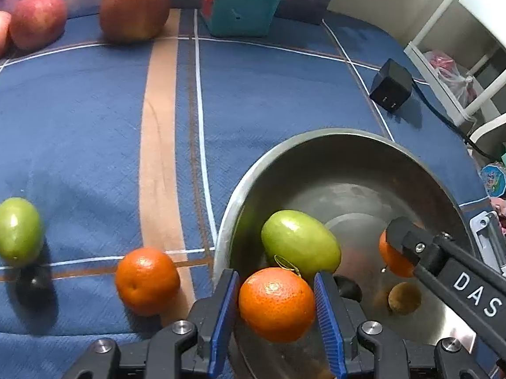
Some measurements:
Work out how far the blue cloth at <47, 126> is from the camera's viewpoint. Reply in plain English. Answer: From the lens, the blue cloth at <47, 126> is about 15.2 cm away.
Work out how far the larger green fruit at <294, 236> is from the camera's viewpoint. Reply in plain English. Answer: From the lens, the larger green fruit at <294, 236> is about 14.9 cm away.
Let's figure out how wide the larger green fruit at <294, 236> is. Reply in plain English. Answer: The width of the larger green fruit at <294, 236> is 2.9 cm.
